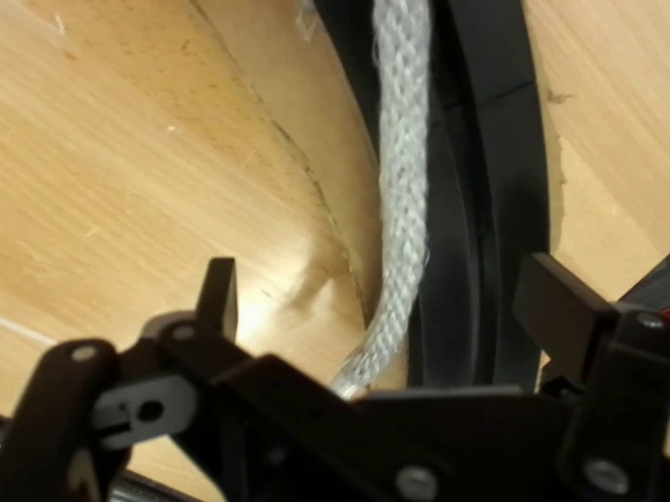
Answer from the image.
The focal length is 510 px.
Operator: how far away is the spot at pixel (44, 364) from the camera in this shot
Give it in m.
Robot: Its depth is about 0.096 m.
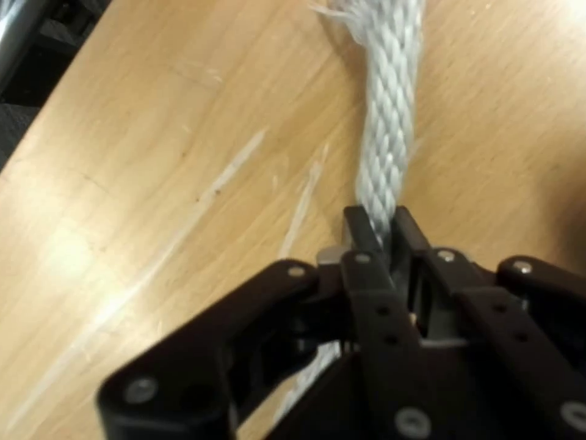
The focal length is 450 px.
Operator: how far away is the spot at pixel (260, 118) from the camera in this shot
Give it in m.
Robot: Its depth is about 0.169 m.
